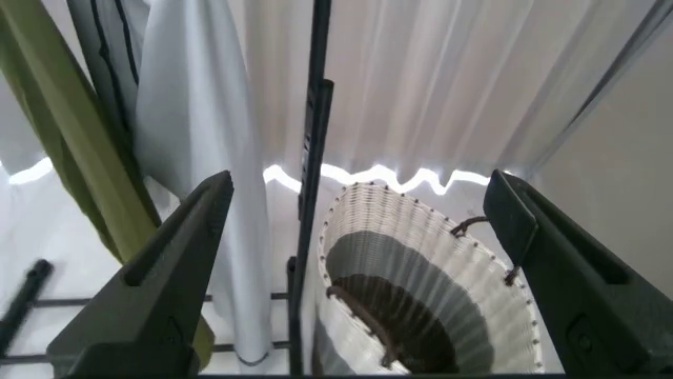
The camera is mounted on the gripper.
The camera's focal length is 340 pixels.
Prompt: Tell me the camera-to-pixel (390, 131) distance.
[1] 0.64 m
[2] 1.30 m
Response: 2

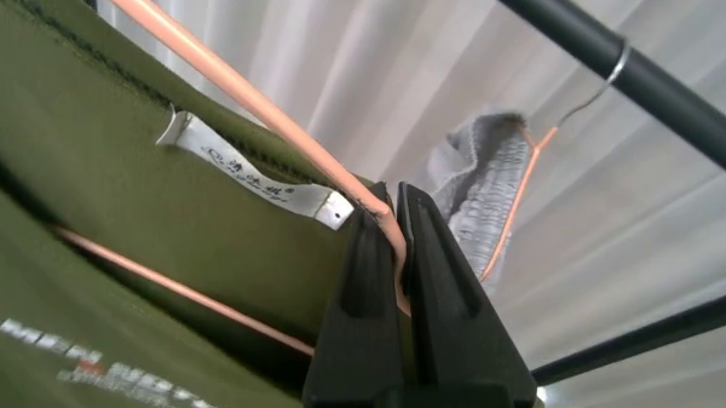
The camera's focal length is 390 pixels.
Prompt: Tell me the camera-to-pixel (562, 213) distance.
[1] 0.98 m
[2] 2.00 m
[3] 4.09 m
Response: 1

